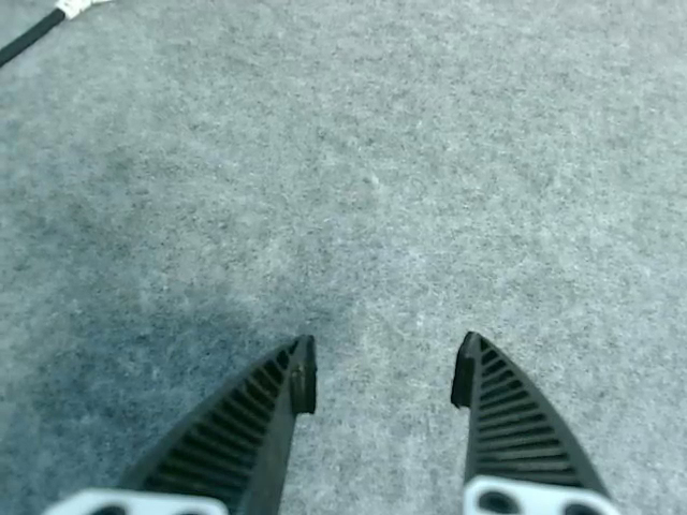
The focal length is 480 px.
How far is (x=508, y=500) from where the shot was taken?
7.4cm

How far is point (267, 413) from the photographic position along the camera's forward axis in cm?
10.0

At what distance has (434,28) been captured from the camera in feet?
0.883

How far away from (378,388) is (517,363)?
5.5 cm

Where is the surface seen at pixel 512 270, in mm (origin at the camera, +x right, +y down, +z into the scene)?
(66, 5, 202)

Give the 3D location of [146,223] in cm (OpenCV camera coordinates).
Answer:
(-8.1, -1.3, 18.8)

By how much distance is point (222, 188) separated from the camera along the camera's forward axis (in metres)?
0.201

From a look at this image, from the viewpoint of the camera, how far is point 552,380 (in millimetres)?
183

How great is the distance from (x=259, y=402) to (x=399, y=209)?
125mm

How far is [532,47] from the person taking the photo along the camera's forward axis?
0.896ft

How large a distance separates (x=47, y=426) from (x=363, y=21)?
0.234 meters

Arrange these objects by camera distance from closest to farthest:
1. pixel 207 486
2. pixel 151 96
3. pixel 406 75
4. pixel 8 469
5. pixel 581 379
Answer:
pixel 207 486
pixel 8 469
pixel 581 379
pixel 151 96
pixel 406 75

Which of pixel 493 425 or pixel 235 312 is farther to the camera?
pixel 235 312

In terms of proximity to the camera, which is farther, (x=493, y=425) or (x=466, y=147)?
(x=466, y=147)

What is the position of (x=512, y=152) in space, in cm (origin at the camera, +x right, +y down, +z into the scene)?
(7.6, -5.1, 23.4)

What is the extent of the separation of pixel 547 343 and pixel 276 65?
177mm

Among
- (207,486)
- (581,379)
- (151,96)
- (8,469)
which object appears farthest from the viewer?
(151,96)

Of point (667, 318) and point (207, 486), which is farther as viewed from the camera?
point (667, 318)

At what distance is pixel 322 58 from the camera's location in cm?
24.4

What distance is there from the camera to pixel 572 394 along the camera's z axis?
18.2 centimetres

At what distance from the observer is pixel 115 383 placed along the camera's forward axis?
0.531 feet

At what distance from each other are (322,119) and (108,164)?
93mm

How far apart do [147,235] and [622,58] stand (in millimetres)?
273
